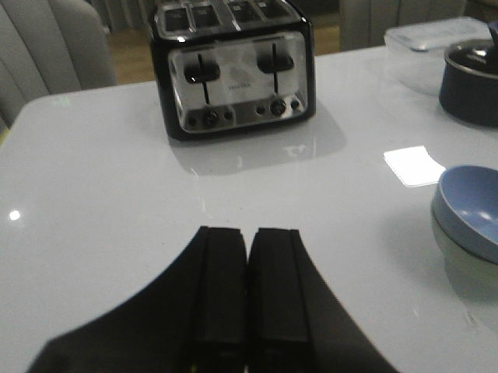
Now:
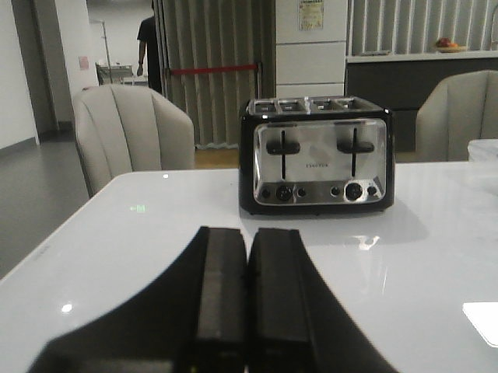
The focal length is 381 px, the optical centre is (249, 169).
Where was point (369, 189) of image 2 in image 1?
[292, 103]
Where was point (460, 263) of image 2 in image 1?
[372, 171]
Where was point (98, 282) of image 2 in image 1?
[36, 247]
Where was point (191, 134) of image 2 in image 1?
[98, 25]
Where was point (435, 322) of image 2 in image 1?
[349, 237]
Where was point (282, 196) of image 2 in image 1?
[209, 122]
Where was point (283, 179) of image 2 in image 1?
[207, 105]
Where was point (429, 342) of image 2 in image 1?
[344, 258]
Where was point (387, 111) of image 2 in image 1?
[304, 20]
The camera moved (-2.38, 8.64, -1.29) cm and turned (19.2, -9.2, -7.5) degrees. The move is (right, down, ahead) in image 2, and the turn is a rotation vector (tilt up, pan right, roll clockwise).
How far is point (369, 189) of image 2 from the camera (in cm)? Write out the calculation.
In image 1: (292, 103)
Lens distortion: small
Without the rotation = (292, 103) rotated by (-19.2, 9.2, 7.5) degrees = (356, 242)
Parallax in y = 242 - 189 = 53 px
Pixels from centre = 242 - 169 = 73 px
Depth = (focal length * move down - pixels from centre * move ahead) / parallax = (381 * 8.64 - 73 * (-1.29)) / 53 = (3291.84 - (-94.17)) / 53 = 3386.01 / 53 = 63.9 cm
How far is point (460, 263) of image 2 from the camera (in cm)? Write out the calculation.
In image 1: (372, 171)
Lens distortion: small
Without the rotation = (372, 171) rotated by (-19.2, 9.2, 7.5) degrees = (445, 332)
Parallax in y = 332 - 263 = 69 px
Pixels from centre = 332 - 169 = 163 px
Depth = (focal length * move down - pixels from centre * move ahead) / parallax = (381 * 8.64 - 163 * (-1.29)) / 69 = (3291.84 - (-210.27)) / 69 = 3502.11 / 69 = 50.8 cm
